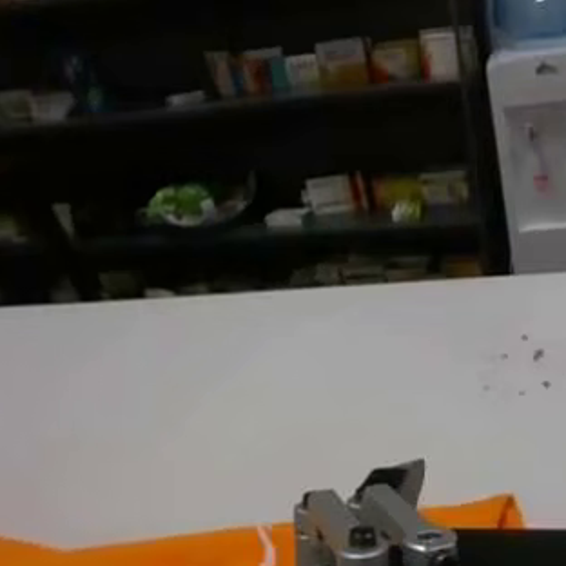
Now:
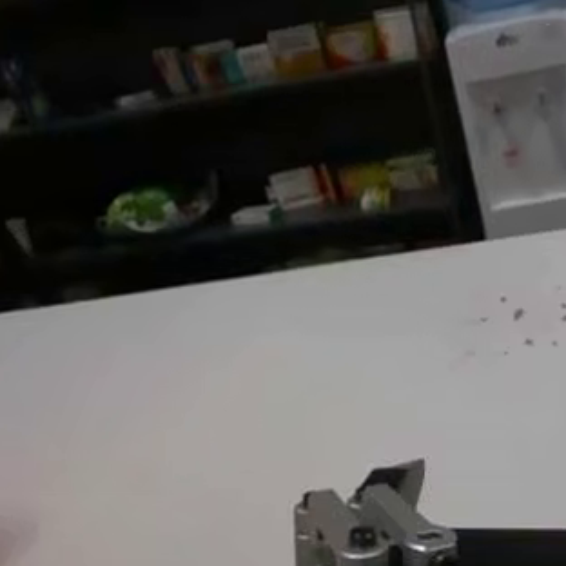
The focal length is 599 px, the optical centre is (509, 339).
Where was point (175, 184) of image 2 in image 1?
[214, 182]
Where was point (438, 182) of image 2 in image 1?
[468, 199]
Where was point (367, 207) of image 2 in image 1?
[397, 218]
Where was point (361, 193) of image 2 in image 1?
[393, 204]
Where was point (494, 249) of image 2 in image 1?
[519, 284]
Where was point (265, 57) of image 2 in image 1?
[312, 66]
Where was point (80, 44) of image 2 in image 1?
[138, 42]
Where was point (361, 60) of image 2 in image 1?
[404, 77]
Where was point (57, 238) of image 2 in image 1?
[97, 225]
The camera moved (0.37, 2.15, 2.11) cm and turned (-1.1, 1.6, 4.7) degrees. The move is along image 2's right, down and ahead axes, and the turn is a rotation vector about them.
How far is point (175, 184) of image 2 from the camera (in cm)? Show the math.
In image 1: (214, 182)
Lens distortion: small
Without the rotation = (214, 182) rotated by (1.1, -1.6, -4.7) degrees = (179, 193)
Parallax in y = 193 - 184 = 9 px, too small to triangulate
Estimated depth ≈ 193.0 cm
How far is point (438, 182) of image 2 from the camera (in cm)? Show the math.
In image 1: (468, 199)
Lens distortion: small
Without the rotation = (468, 199) rotated by (1.1, -1.6, -4.7) degrees = (439, 191)
Parallax in y = 191 - 182 = 9 px, too small to triangulate
Estimated depth ≈ 178.3 cm
